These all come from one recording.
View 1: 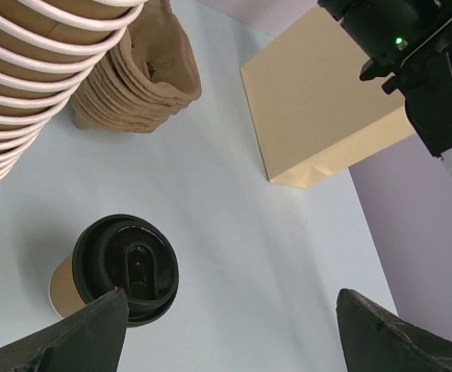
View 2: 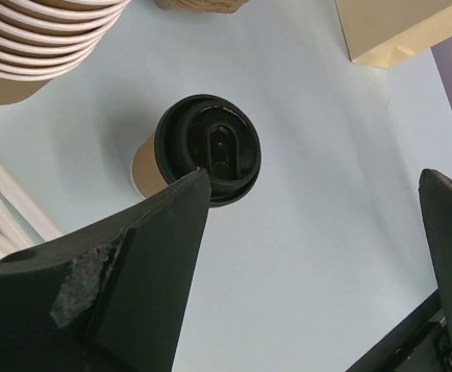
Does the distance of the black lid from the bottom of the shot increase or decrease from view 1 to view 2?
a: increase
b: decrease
a
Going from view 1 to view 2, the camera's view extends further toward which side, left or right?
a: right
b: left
b
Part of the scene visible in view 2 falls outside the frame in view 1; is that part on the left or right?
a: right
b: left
b
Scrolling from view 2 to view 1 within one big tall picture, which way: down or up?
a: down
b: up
b
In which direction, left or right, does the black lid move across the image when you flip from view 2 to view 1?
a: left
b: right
a
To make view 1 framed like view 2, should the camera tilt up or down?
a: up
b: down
b
